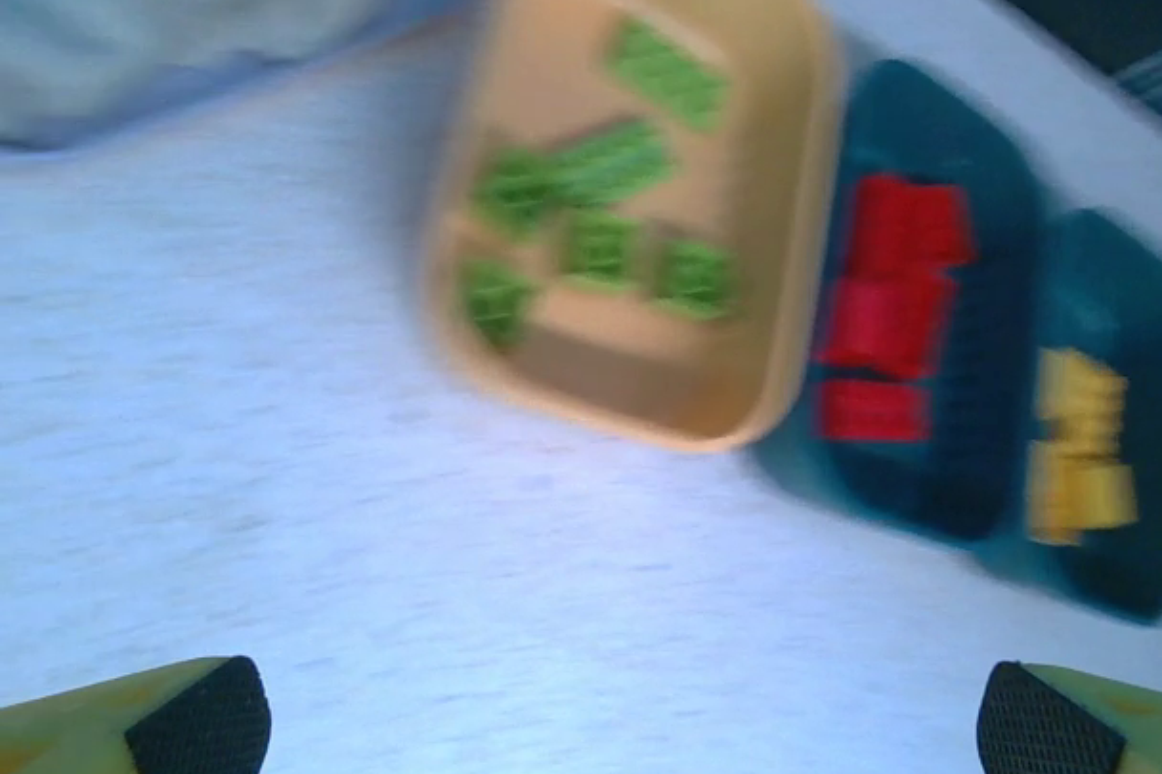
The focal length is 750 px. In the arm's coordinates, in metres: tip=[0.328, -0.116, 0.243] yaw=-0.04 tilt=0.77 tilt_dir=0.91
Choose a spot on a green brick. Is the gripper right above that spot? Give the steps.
Green brick: at (698, 270)
Spot straight below the gripper: (338, 577)
Gap right in the image ≈ 0.156 m
Gap up in the image ≈ 0.144 m
Image right, in the arm's axes = (cos(yaw), sin(yaw)) = (cos(-0.04), sin(-0.04)) = (0.999, -0.040)
Image up, in the arm's axes = (-sin(yaw), cos(yaw)) = (0.040, 0.999)
Move = gap right × image right + gap up × image up = 0.156 × (0.999, -0.040) + 0.144 × (0.040, 0.999) = (0.162, 0.138) m
Goal = tip + move = (0.328, -0.116) + (0.162, 0.138) = (0.490, 0.022) m
Distance to move = √(0.162² + 0.138²) = 0.213 m
Lined up (within 0.02 m)? 0.213 ≥ 0.02, so no
